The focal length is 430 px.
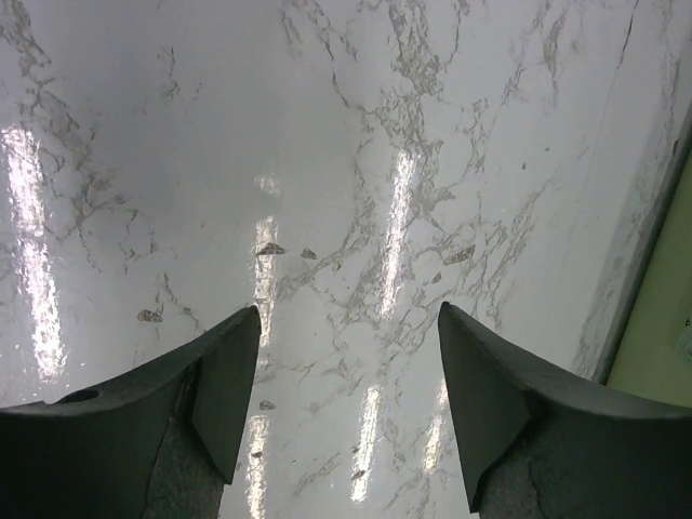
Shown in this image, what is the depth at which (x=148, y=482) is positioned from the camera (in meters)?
0.070

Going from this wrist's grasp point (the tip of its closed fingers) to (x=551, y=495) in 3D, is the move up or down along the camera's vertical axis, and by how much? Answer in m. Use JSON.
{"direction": "down", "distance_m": 0.020}

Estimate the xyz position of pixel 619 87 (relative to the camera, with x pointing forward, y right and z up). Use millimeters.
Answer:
(295, 187, 122)

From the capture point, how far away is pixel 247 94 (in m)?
0.178

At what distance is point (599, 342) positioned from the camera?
405 mm

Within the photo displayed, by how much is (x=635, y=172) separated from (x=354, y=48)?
272 millimetres

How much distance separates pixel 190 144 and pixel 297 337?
0.373 feet

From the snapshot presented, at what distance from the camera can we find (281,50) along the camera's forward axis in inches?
7.07

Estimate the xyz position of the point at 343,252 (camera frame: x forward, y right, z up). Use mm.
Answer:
(228, -5, 5)

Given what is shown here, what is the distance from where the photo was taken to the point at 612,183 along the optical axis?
12.94 inches

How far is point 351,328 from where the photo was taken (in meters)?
0.249

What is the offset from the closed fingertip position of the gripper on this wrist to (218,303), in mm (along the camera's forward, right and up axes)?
(54, -62, -2)

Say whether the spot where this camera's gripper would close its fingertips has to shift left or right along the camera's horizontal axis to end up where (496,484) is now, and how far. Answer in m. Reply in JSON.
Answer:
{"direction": "right", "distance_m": 0.033}

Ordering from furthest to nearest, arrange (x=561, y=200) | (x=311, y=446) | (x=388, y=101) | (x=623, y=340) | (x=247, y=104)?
(x=623, y=340) > (x=561, y=200) > (x=311, y=446) > (x=388, y=101) > (x=247, y=104)

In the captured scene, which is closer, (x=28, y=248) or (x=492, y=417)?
(x=492, y=417)

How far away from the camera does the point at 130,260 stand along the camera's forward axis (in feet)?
0.583

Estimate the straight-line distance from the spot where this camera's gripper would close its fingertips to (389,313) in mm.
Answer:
114

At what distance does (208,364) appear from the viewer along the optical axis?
0.097 meters

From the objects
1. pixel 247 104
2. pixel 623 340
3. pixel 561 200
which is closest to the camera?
pixel 247 104

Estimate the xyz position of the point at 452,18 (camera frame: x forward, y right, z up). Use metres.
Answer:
(0.214, 0.051, 0.123)

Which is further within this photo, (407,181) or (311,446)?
(311,446)

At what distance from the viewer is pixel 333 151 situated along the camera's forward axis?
20.6cm

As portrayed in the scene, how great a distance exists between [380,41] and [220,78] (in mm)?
78

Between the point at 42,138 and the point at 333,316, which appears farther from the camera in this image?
the point at 333,316

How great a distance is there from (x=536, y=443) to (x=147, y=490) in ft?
0.217

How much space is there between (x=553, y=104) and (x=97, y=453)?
295 mm

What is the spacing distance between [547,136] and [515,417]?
0.245 m
